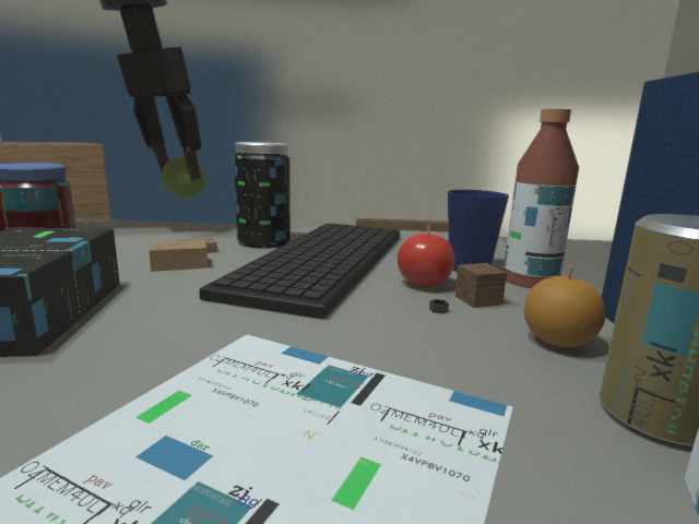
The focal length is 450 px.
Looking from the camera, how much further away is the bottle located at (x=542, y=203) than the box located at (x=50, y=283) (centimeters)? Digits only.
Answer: 14.2
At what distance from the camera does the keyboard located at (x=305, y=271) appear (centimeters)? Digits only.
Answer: 48.9
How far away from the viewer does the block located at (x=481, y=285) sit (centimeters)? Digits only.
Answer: 44.1
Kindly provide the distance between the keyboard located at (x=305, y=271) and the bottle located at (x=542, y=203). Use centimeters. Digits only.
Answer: 26.6
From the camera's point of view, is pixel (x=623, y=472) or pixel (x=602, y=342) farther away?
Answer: pixel (x=602, y=342)
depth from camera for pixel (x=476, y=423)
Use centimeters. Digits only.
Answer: 26.6
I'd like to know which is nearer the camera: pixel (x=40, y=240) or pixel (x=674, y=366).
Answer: pixel (x=674, y=366)
